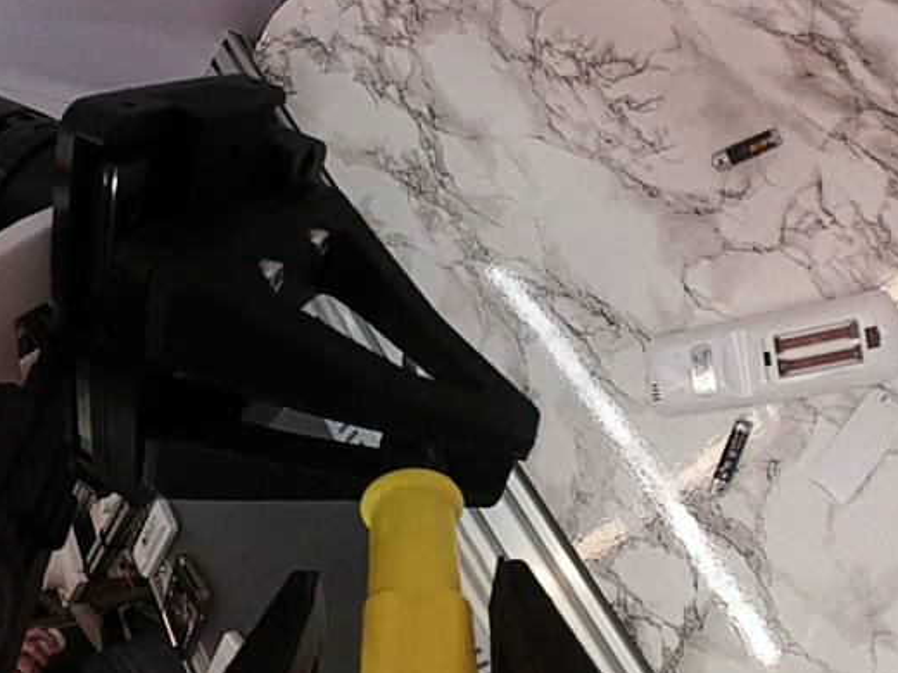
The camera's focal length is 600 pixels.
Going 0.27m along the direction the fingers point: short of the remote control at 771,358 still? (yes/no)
No.
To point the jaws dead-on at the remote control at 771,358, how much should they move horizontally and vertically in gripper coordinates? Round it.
Go 0.19m to the right and 0.05m down.
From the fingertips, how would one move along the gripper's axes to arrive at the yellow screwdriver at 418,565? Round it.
0.00m to the right, 0.01m up and 0.00m back.
